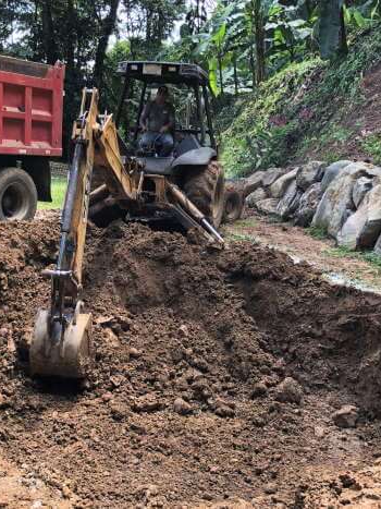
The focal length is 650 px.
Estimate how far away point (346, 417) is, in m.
4.527
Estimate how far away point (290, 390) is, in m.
4.748
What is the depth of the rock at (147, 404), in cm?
451.2
